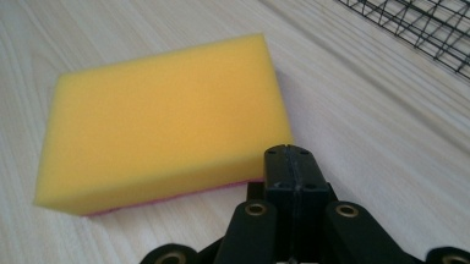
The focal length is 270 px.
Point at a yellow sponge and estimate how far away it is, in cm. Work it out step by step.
Pixel: (168, 120)
Edges: (41, 151), (282, 101)
Size in pixels = √((282 - 41)² + (151 - 101)²) = 246 px
Real size ≈ 11.0 cm
Distance = focal length · real size / size in pixels = 270 · 11.0 / 246 = 12.1 cm
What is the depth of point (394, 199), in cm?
12.1
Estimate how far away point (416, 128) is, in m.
0.135
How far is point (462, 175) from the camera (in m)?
0.123
